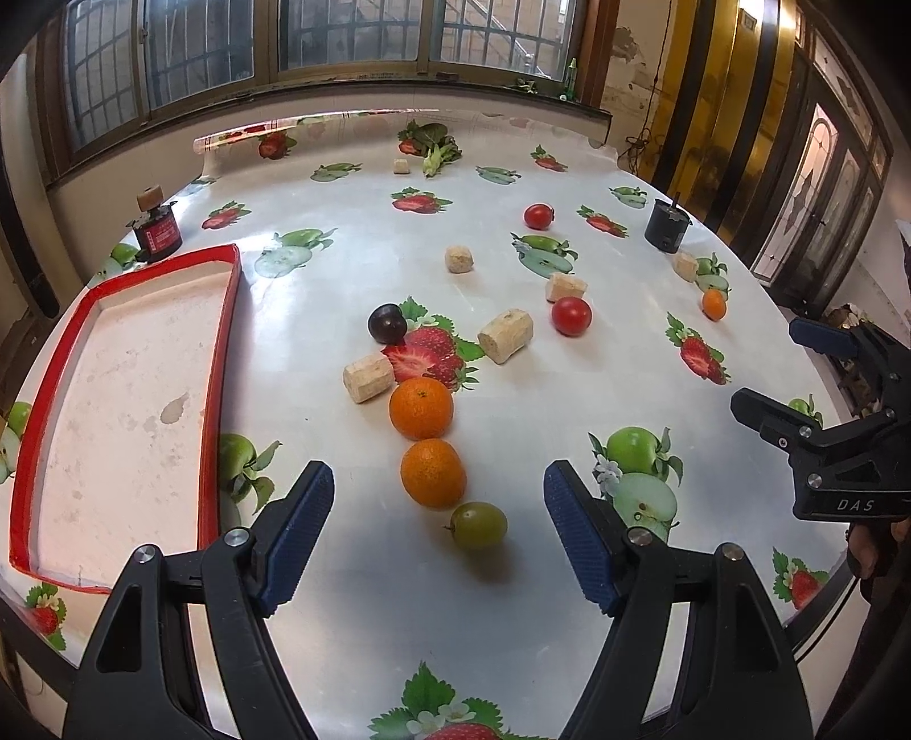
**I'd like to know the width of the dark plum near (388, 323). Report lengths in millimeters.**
About 26 millimeters across.

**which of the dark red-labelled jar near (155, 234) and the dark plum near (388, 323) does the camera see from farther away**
It would be the dark red-labelled jar.

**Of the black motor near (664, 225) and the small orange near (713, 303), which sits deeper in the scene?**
It's the black motor.

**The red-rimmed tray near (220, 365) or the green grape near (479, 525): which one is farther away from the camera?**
The red-rimmed tray is deeper.

